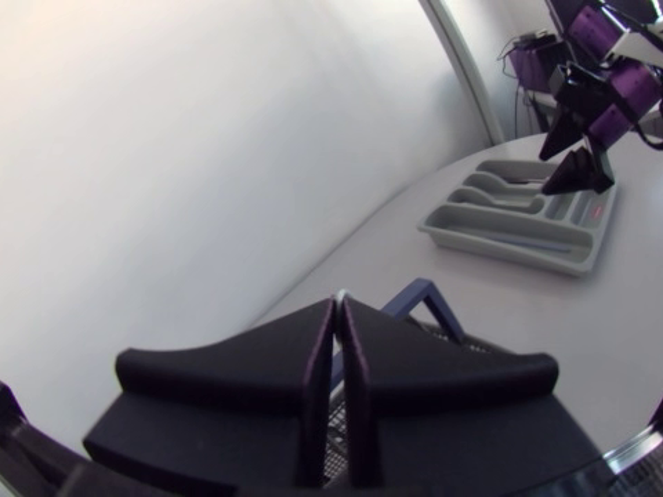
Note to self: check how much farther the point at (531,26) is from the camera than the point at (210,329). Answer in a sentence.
It's 580 millimetres deeper.
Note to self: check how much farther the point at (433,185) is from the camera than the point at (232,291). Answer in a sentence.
It's 113 millimetres deeper.
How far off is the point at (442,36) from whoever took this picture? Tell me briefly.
About 717 millimetres from the camera.
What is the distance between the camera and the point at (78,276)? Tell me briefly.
Looks like 529 millimetres.
